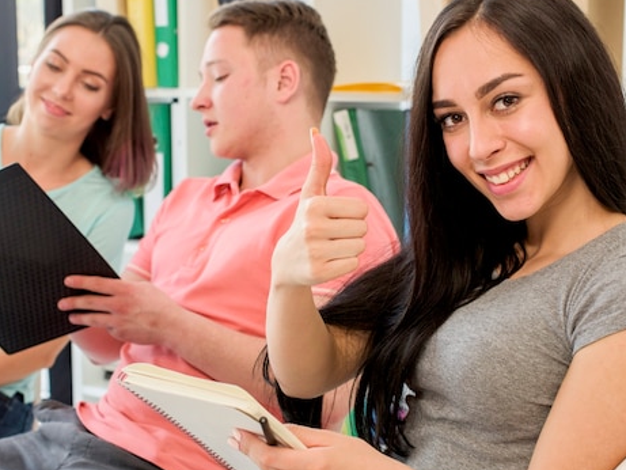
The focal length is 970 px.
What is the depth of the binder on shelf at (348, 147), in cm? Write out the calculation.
Opposite edges: (344, 108), (355, 182)
Real size ≈ 18.5 cm
Size in the image = √((355 − 344)² + (182 − 108)²) = 75 px
Depth = focal length × real size ÷ size in the image = 970 × 18.5 ÷ 75 = 239.3 cm
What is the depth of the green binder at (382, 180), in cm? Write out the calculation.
Opposite edges: (404, 110), (401, 238)
Real size ≈ 31.0 cm
Size in the image = √((404 − 401)² + (238 − 110)²) = 128 px
Depth = focal length × real size ÷ size in the image = 970 × 31.0 ÷ 128 = 234.9 cm
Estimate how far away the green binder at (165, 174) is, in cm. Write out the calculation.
Opposite edges: (160, 103), (139, 238)
Real size ≈ 37.6 cm
Size in the image = √((160 − 139)² + (238 − 103)²) = 137 px
Depth = focal length × real size ÷ size in the image = 970 × 37.6 ÷ 137 = 266.2 cm
